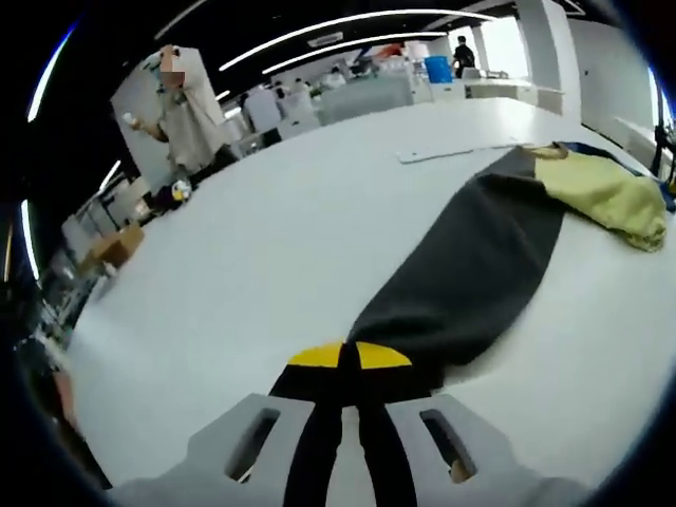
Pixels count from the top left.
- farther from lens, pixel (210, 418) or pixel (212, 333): pixel (212, 333)
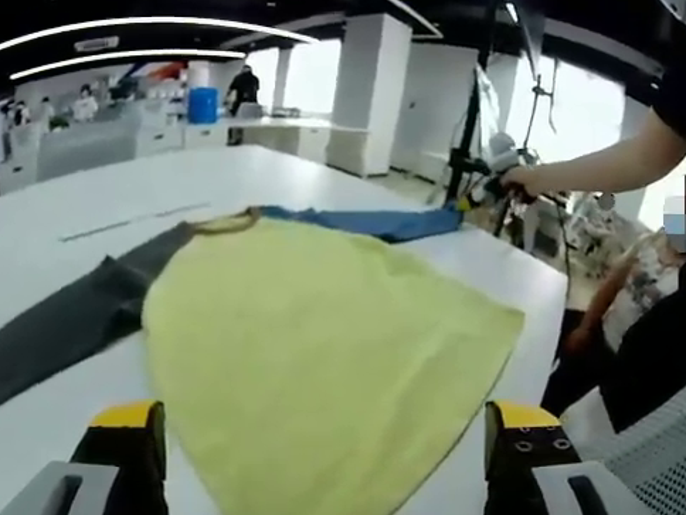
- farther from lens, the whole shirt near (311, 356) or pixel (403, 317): pixel (403, 317)
